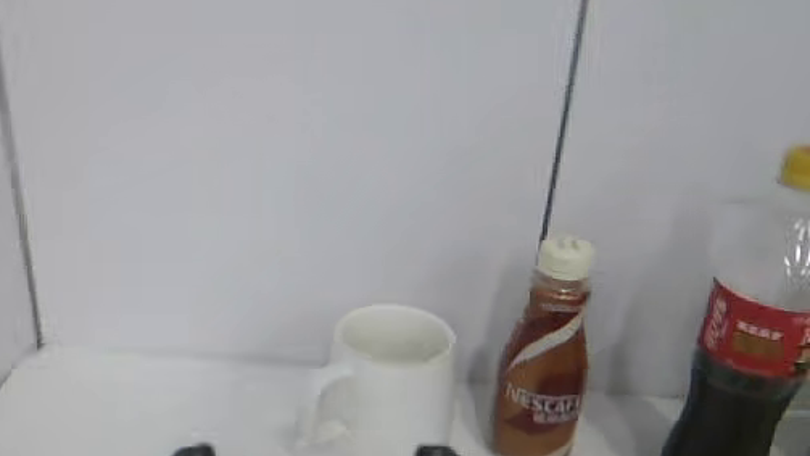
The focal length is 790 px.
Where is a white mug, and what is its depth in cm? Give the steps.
Location: (382, 402)
Edge pixels: (323, 367), (452, 402)
Apparent size = sqrt((452 - 323)**2 + (402 - 367)**2) = 134 px
Real size ~ 9.4 cm
Depth = focal length * real size / apparent size = 790 * 9.4 / 134 = 55.4 cm
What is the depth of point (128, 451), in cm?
54.8
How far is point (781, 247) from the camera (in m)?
0.440
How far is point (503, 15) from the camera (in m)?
0.517
